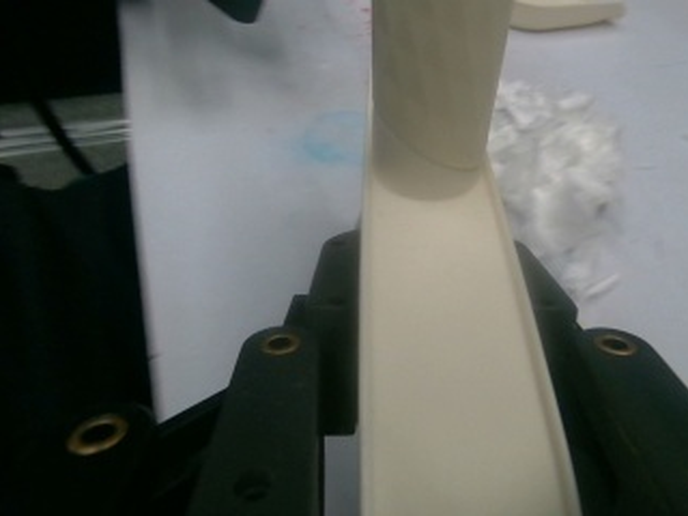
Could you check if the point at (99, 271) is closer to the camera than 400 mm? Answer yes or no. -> Yes.
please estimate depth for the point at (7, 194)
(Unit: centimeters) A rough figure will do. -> Around 27 cm.
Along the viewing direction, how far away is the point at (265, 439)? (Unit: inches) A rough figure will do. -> Around 2 in.
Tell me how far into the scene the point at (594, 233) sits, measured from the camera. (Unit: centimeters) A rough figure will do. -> Around 21 cm.
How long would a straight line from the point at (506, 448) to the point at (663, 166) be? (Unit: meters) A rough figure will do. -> Around 0.25 m.
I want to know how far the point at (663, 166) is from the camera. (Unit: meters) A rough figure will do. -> Around 0.24 m.
